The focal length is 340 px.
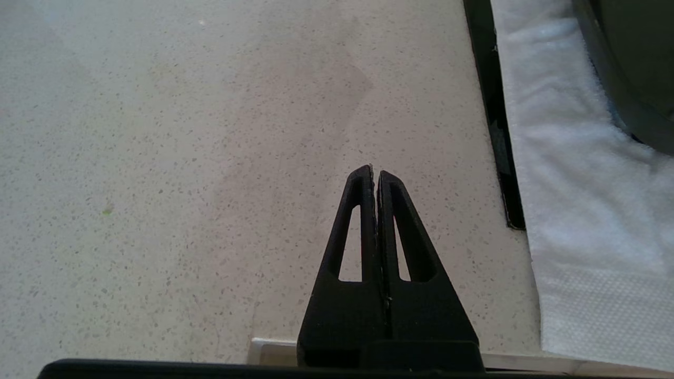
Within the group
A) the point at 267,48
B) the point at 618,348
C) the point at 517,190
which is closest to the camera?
the point at 618,348

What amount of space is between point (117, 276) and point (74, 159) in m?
0.137

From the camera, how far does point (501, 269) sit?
268 mm

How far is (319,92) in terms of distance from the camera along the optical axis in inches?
14.09

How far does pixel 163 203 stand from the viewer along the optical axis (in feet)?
0.985

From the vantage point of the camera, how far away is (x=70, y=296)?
0.265m

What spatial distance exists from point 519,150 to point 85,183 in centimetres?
40.3

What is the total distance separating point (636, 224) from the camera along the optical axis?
27.7cm

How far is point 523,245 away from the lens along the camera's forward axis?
0.275 meters

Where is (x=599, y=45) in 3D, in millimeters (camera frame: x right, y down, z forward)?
(233, -133, 302)

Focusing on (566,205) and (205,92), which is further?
(205,92)

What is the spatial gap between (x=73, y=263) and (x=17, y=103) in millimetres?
219

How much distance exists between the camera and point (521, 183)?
300 millimetres

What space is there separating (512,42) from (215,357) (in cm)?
42.1

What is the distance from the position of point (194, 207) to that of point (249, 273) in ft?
0.265

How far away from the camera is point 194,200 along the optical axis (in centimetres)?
30.0

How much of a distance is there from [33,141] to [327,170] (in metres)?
0.298

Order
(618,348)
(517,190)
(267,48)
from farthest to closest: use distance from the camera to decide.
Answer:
(267,48), (517,190), (618,348)

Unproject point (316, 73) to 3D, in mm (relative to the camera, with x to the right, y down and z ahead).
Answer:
(-23, -131, 372)

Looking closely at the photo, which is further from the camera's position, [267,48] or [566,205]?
[267,48]

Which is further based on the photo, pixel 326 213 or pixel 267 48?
pixel 267 48

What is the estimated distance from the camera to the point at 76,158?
32.7cm

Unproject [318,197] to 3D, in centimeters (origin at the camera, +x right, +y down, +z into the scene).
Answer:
(-1.6, 0.3, 29.9)
